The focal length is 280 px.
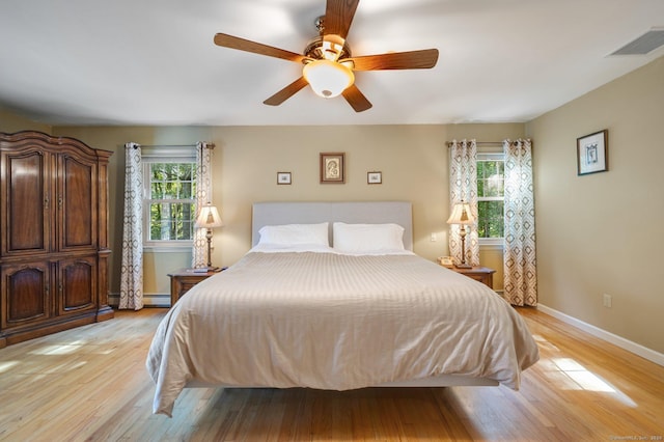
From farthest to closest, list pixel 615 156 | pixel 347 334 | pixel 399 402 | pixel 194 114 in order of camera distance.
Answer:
pixel 194 114
pixel 615 156
pixel 399 402
pixel 347 334

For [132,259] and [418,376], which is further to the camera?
[132,259]

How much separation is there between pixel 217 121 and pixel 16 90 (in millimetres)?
1885

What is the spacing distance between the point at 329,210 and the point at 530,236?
266 cm

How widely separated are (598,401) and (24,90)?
550 centimetres

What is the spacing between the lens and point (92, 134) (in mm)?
3918

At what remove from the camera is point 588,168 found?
2969 millimetres

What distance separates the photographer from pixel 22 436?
62.7 inches

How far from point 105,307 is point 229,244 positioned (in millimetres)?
1616

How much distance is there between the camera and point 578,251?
10.3ft

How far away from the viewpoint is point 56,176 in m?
3.10

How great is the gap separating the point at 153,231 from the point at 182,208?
1.71 ft

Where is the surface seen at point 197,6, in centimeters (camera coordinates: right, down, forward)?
(-83, -132, 175)

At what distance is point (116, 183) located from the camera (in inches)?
155

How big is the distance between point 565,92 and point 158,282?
5.41 meters

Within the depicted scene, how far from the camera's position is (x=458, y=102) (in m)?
3.18

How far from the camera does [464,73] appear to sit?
8.32ft

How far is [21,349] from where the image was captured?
2670 mm

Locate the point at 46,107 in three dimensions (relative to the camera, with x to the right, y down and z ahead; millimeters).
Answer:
(-3279, -1303, 3262)

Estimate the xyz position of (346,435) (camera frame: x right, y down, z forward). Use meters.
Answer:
(0.08, 1.19, 1.58)

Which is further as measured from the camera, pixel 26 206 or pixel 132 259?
pixel 132 259

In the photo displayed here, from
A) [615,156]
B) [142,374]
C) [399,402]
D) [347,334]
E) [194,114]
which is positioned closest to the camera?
[347,334]

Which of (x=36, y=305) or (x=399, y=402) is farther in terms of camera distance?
(x=36, y=305)
